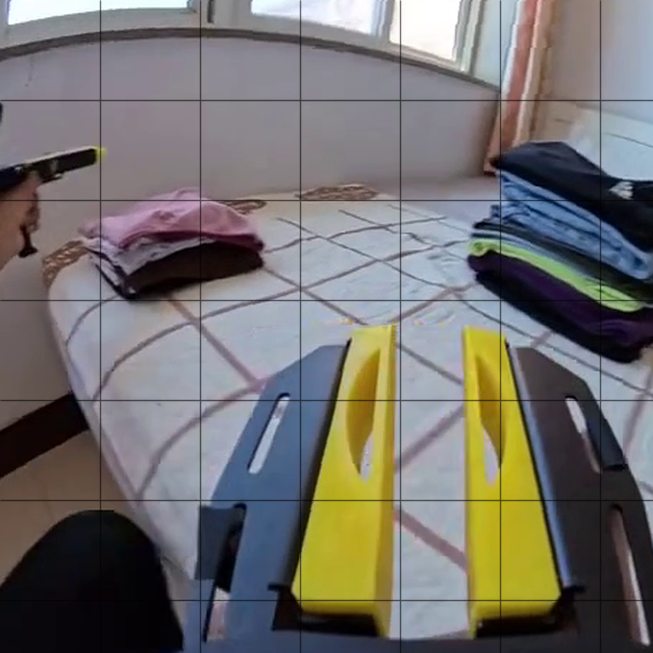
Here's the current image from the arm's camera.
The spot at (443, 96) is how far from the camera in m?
1.52
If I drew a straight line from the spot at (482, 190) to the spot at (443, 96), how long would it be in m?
0.44
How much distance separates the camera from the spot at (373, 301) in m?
0.63
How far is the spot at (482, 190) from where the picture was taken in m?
1.51
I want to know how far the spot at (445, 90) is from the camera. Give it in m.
1.51
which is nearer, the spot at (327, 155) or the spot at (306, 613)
spot at (306, 613)
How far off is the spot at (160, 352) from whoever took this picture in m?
0.51
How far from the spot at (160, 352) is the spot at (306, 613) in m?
0.50
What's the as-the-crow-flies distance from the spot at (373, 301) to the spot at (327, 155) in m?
0.87
